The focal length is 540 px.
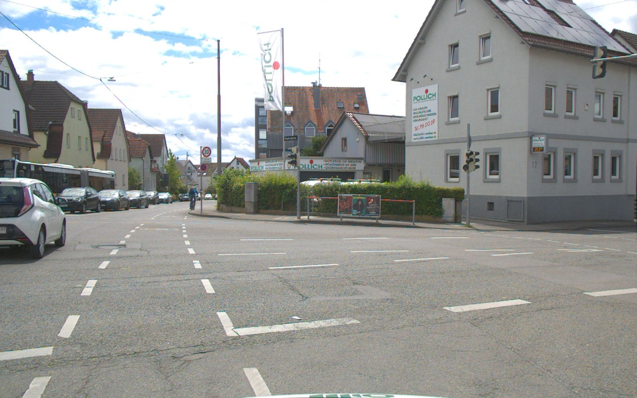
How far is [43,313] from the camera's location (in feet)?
19.3

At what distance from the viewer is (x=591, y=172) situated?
92.9 feet

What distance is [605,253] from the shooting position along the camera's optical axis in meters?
14.2

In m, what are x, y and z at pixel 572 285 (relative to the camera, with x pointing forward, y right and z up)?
(9.34, 4.34, -1.49)

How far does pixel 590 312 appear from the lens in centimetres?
726

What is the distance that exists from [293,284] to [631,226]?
24.0 m

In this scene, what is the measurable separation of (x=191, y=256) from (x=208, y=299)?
3741 mm

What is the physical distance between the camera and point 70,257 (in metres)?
9.97

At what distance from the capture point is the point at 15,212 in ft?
29.7

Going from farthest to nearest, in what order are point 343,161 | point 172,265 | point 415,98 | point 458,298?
point 343,161, point 415,98, point 172,265, point 458,298

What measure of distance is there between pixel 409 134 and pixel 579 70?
32.7 ft

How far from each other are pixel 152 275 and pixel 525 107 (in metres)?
22.1

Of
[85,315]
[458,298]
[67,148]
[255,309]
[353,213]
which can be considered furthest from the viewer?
[67,148]

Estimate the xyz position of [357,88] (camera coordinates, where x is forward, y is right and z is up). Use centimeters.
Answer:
(6711, 425, 1277)

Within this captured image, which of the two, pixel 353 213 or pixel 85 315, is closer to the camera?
pixel 85 315

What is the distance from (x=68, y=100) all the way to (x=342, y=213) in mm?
38842

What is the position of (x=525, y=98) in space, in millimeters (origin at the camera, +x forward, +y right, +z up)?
(25827, 9738, 4477)

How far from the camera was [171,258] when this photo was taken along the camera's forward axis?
1028 centimetres

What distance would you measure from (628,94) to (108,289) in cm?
3092

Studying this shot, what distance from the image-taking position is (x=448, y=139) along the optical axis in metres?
30.3

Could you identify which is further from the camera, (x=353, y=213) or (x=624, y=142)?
(x=624, y=142)

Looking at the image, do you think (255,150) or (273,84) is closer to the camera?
(273,84)

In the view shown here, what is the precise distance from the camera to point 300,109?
63660 mm
